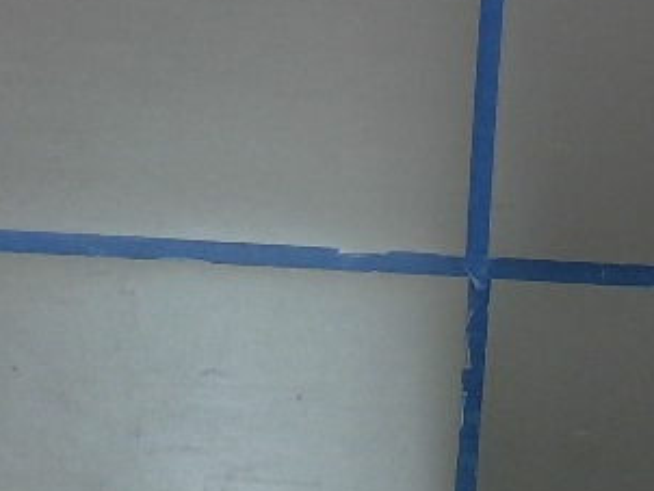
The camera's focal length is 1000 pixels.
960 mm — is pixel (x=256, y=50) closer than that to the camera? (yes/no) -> yes
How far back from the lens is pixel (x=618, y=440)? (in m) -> 0.445 m
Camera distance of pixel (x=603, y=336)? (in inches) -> 17.4 in
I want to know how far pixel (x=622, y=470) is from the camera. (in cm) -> 44.6 cm
